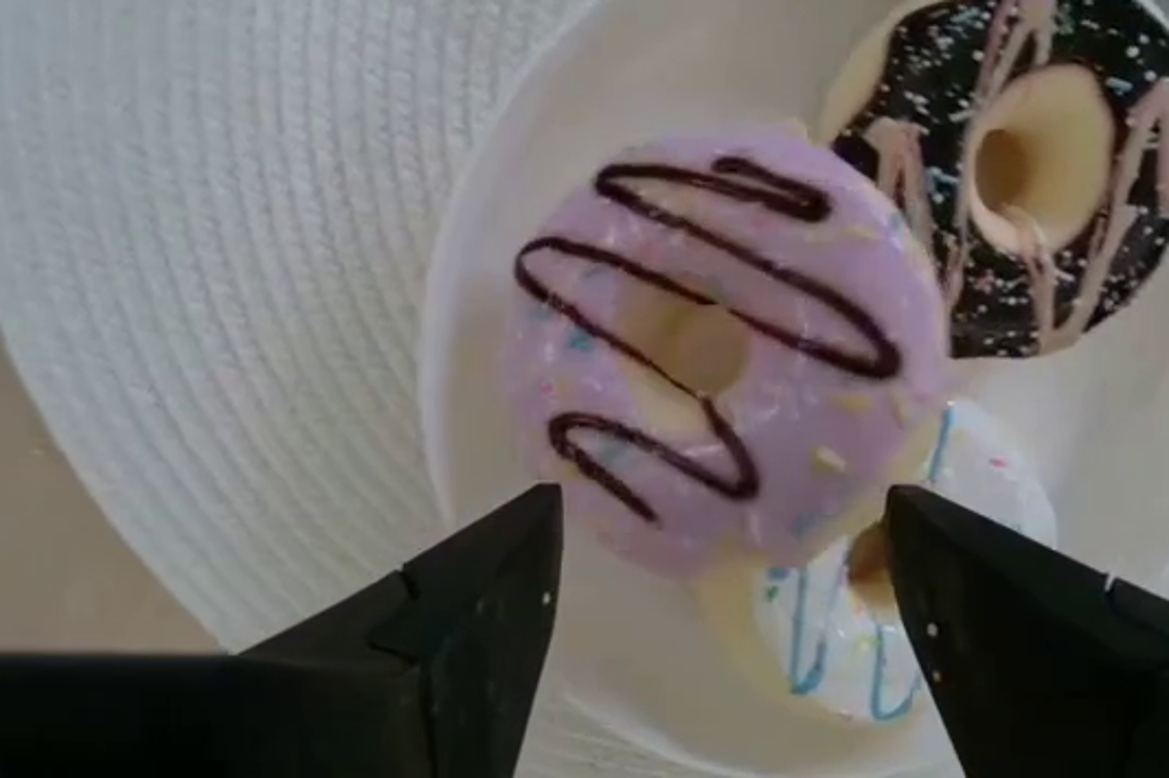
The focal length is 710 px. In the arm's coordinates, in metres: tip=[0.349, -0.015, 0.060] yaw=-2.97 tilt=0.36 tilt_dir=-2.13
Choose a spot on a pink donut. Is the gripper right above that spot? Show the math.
Pink donut: pixel (722, 349)
Where the gripper would land: (688, 503)
Offset right in the image ≈ 0.007 m
Offset up in the image ≈ 0.025 m
Image right, in the arm's axes = (cos(yaw), sin(yaw)) = (cos(-2.97), sin(-2.97)) = (-0.985, -0.171)
Image up, in the arm's axes = (-sin(yaw), cos(yaw)) = (0.171, -0.985)
Move = offset right * image right + offset up * image up = 0.007 * (-0.985, -0.171) + 0.025 * (0.171, -0.985) = (-0.003, -0.026) m
Target = tip + move = (0.349, -0.015) + (-0.003, -0.026) = (0.346, -0.041) m
Distance to move = sqrt((-0.003)^2 + (-0.026)^2) = 0.026 m
Lined up (within 0.02 m)? 0.026 >= 0.02, so no
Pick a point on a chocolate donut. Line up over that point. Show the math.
Chocolate donut: pixel (1038, 152)
Where the gripper would land: (688, 503)
Offset right in the image ≈ 0.082 m
Offset up in the image ≈ 0.066 m
Image right, in the arm's axes = (cos(yaw), sin(yaw)) = (cos(-2.97), sin(-2.97)) = (-0.985, -0.171)
Image up, in the arm's axes = (-sin(yaw), cos(yaw)) = (0.171, -0.985)
Move = offset right * image right + offset up * image up = 0.082 * (-0.985, -0.171) + 0.066 * (0.171, -0.985) = (-0.069, -0.079) m
Target = tip + move = (0.349, -0.015) + (-0.069, -0.079) = (0.280, -0.094) m
Distance to move = sqrt((-0.069)^2 + (-0.079)^2) = 0.105 m
Lined up already (within 0.02 m)? 0.105 >= 0.02, so no
